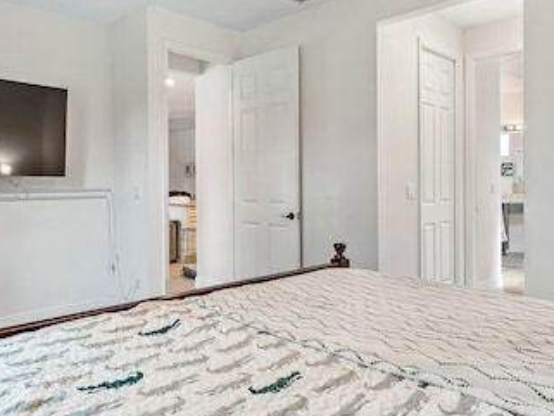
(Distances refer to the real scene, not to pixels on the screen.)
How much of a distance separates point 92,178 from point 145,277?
1017mm

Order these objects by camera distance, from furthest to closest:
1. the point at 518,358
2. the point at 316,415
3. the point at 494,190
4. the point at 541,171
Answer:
1. the point at 494,190
2. the point at 541,171
3. the point at 518,358
4. the point at 316,415

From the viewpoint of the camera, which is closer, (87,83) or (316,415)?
(316,415)

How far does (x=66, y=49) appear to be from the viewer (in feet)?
12.5

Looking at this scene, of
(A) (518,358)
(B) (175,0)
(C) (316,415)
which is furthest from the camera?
(B) (175,0)

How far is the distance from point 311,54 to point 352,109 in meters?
0.64

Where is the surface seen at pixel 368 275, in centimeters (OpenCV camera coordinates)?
(43, 31, 228)

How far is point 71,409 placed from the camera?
94 cm

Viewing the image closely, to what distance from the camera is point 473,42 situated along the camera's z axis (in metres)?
4.33

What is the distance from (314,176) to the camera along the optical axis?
3.79 meters

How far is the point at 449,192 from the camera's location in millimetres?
4301

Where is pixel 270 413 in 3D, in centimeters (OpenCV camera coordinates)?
(-2, 41, 97)

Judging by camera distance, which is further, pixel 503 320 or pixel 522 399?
pixel 503 320

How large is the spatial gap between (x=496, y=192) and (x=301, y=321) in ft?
12.8

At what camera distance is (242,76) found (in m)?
4.20

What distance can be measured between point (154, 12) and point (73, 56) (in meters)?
0.84

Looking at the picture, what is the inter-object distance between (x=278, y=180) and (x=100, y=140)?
1.62 meters

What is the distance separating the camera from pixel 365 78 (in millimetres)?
3434

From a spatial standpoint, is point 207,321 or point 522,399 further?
point 207,321

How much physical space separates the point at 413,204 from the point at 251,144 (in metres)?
1.47

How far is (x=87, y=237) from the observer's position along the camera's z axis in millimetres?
3979

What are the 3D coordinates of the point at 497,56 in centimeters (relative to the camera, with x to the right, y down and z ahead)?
(199, -140, 428)

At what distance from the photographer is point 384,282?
2.12m
